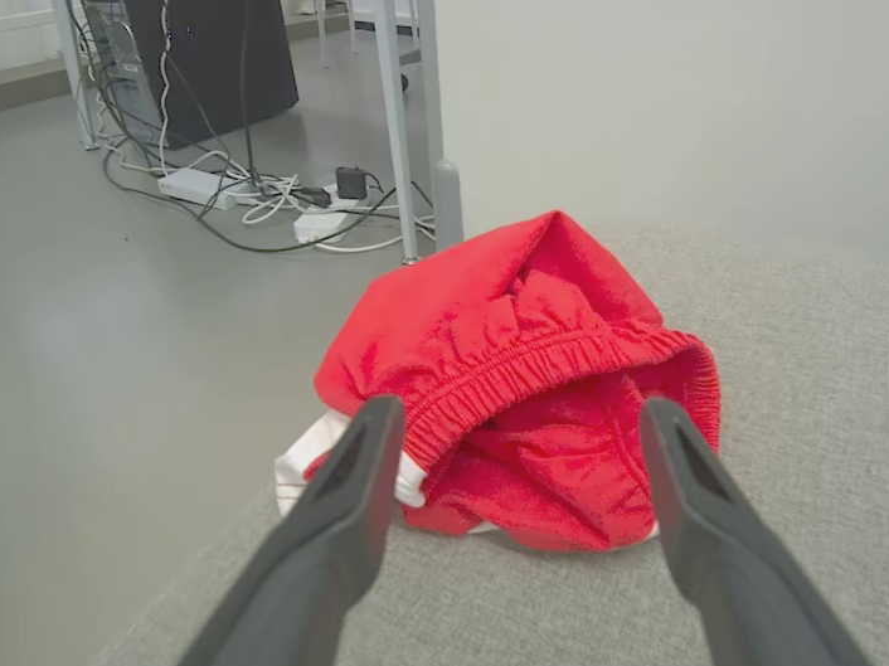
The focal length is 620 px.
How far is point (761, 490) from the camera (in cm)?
23.0
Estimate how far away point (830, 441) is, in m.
0.250
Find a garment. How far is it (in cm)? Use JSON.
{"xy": [509, 334], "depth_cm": 21.7}
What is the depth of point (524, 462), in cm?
21.1
